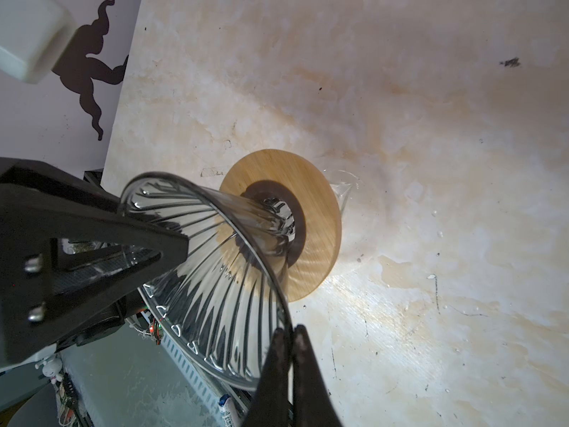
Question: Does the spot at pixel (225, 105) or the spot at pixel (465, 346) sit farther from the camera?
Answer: The spot at pixel (225, 105).

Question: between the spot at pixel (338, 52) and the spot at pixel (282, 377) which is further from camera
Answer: The spot at pixel (338, 52).

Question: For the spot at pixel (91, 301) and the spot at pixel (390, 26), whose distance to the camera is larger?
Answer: The spot at pixel (390, 26).

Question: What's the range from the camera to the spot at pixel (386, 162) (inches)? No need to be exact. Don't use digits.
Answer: Nine inches.

